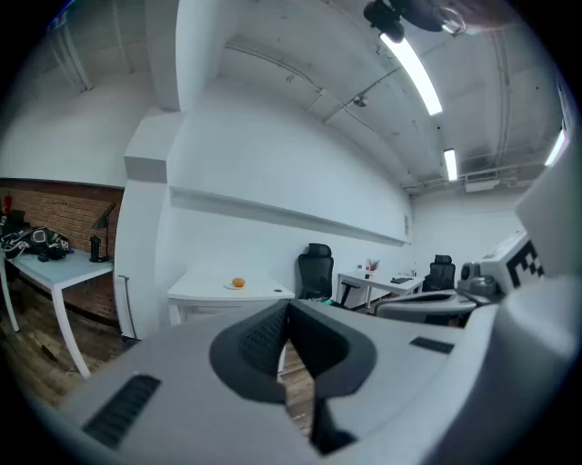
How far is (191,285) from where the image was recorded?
0.753m

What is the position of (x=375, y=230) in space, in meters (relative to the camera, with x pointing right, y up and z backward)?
(1.534, 0.046, -2.274)

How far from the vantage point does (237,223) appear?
1.306m

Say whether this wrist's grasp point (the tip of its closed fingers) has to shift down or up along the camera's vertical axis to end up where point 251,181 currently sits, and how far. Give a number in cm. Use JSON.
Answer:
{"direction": "up", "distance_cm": 54.8}

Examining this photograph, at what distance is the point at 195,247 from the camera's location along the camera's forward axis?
110.2cm

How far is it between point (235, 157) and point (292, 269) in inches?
52.87

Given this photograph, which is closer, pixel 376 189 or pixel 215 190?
pixel 215 190

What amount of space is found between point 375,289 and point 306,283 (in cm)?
197.8

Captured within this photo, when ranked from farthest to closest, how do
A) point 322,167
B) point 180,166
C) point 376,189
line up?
1. point 376,189
2. point 322,167
3. point 180,166

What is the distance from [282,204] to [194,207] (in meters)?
0.857

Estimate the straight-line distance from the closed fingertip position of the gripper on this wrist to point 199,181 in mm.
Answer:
1294

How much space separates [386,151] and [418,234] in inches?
119.08

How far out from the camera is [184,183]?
94.2 centimetres

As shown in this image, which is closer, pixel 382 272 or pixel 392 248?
pixel 382 272

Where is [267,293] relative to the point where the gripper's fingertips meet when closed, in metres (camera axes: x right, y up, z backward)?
(-0.162, -0.356, -0.756)

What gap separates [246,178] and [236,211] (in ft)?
1.101

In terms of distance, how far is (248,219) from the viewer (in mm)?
1360

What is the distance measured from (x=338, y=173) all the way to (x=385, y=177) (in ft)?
5.879

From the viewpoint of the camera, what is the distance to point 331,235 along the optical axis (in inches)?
75.41

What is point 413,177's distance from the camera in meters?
2.752

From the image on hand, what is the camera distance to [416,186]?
124.52 inches

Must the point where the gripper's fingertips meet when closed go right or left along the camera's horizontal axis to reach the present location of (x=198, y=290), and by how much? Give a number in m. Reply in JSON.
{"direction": "left", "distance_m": 0.573}

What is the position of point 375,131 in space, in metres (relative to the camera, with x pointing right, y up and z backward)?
(1.475, 1.786, -1.855)

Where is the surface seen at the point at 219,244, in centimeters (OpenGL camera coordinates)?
(-67.6, -11.4, -121.5)

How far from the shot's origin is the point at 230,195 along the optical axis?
1.140 m

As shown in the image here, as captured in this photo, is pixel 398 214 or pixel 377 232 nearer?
pixel 377 232

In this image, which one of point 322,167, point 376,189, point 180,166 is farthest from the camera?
point 376,189
